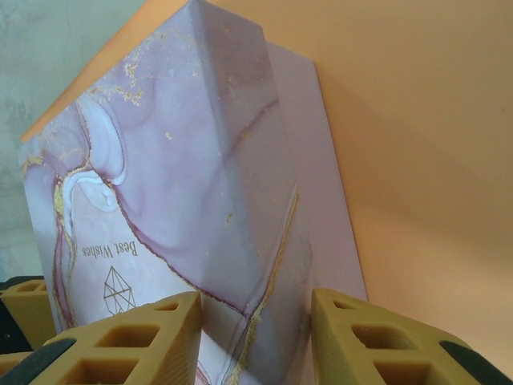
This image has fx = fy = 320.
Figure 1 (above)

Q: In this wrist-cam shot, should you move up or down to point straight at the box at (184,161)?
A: Up.
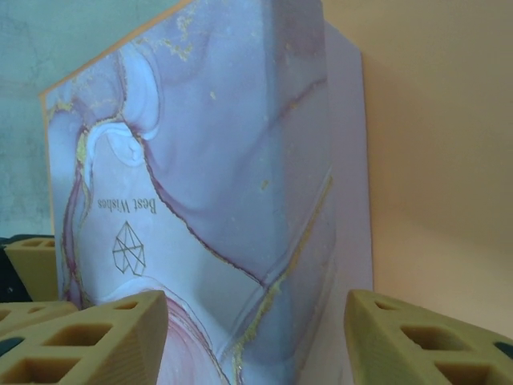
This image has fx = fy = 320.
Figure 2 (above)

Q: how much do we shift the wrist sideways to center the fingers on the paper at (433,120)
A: Right by 0.065 metres.
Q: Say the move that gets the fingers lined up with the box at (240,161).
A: Left by 0.004 metres, up by 0.042 metres.
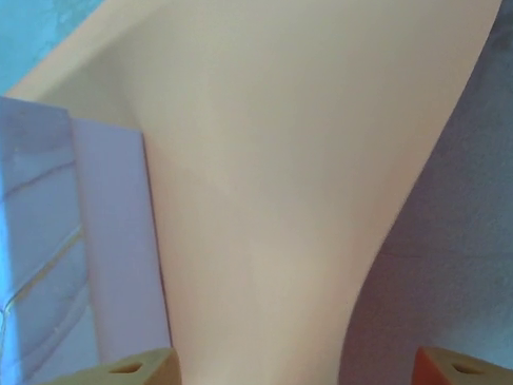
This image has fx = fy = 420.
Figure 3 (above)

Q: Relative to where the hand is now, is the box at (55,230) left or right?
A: Left.
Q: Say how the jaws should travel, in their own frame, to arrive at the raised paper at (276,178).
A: Left by 0.009 metres, up by 0.012 metres, forward by 0.086 metres.
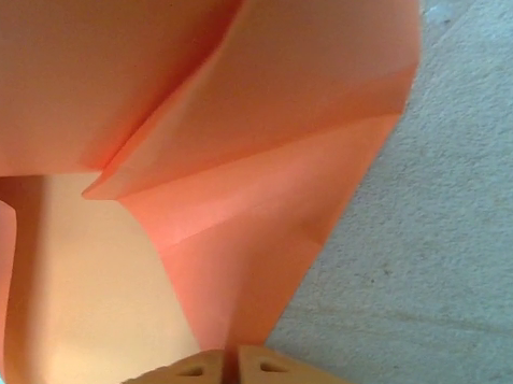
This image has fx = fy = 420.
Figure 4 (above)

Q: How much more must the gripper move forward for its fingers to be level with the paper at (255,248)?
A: 0.007 metres.
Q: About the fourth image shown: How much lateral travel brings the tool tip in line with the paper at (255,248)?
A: Right by 0.004 metres.
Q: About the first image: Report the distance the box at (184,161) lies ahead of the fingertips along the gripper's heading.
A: 0.011 metres.
